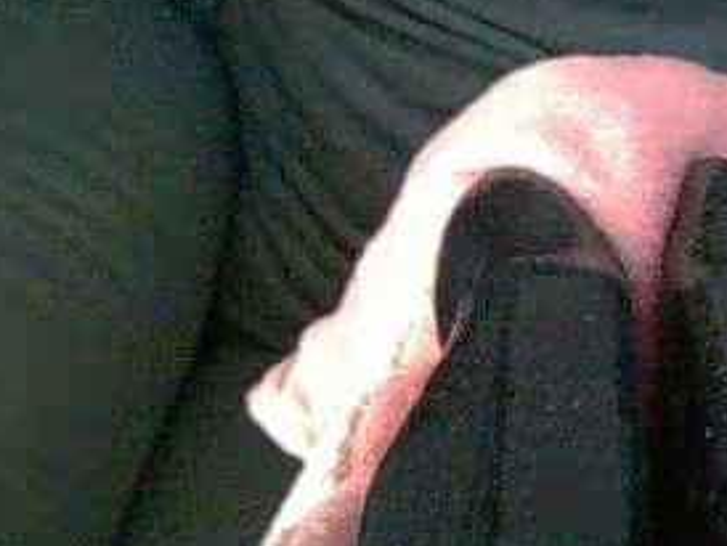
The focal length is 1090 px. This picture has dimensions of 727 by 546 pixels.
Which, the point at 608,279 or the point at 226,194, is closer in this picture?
the point at 608,279

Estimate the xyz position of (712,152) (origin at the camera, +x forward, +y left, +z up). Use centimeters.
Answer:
(10.8, -3.6, 1.2)

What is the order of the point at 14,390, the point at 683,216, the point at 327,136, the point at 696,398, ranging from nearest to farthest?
the point at 696,398 → the point at 683,216 → the point at 14,390 → the point at 327,136

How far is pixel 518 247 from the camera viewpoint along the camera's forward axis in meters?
0.085

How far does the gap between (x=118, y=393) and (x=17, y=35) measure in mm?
183

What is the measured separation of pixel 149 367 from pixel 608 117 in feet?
1.379

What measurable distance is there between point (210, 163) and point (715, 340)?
1.685ft

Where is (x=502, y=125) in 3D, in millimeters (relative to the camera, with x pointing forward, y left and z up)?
(112, -15, 15)

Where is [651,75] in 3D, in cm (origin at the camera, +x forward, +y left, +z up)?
(11.3, -3.1, 2.1)

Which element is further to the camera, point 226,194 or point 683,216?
point 226,194

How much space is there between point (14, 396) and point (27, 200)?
8.8 centimetres

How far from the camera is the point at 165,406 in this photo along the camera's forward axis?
53.3 cm

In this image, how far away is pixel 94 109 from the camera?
52.0 cm

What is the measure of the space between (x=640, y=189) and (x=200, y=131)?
0.482 metres

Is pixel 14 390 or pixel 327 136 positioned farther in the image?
pixel 327 136

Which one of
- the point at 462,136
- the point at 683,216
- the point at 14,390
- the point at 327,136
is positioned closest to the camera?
the point at 683,216

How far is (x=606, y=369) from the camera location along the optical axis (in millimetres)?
68

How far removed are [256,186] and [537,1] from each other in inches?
7.19

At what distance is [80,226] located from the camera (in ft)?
1.582

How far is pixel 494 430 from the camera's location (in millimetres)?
65

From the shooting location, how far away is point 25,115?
19.66 inches

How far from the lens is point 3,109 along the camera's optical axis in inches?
19.52

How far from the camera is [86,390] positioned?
458 mm
